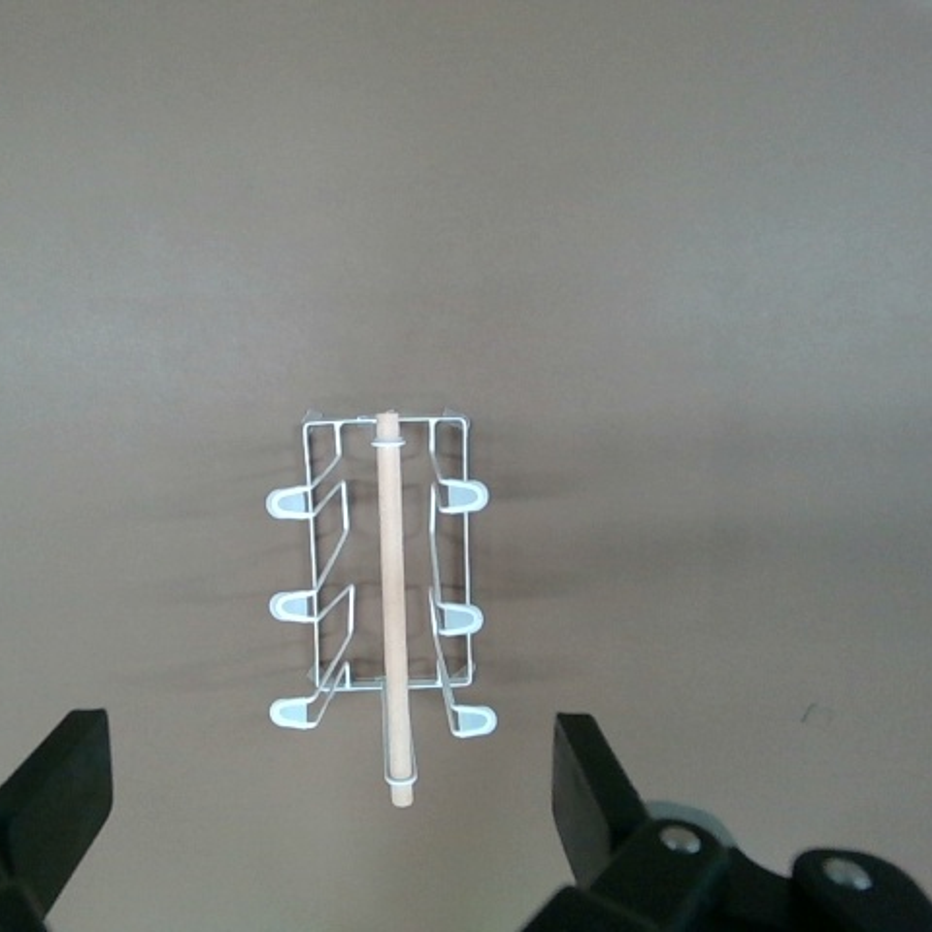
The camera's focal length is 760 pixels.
Q: how should the end effector move to reach the wooden rod @ (x=387, y=422), relative to itself
A: 0.015 meters right / 0.068 meters up / 0.287 meters forward.
